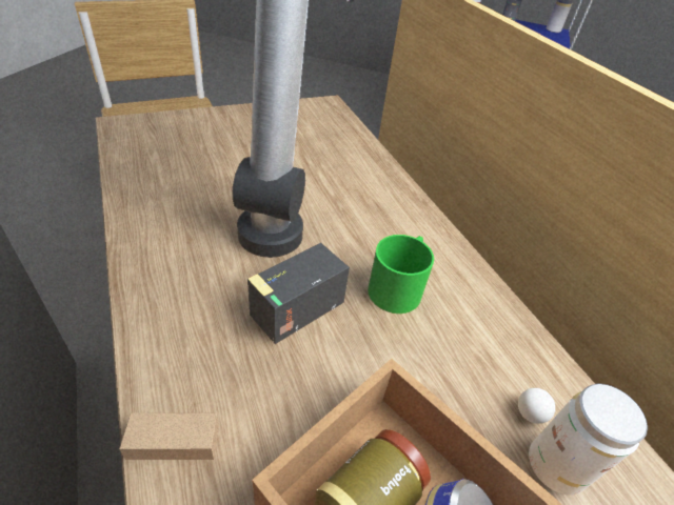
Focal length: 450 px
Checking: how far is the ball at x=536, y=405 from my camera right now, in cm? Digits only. 54
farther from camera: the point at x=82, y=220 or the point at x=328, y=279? point at x=82, y=220
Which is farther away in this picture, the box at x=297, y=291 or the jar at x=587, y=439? box
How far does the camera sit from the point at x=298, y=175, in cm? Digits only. 67
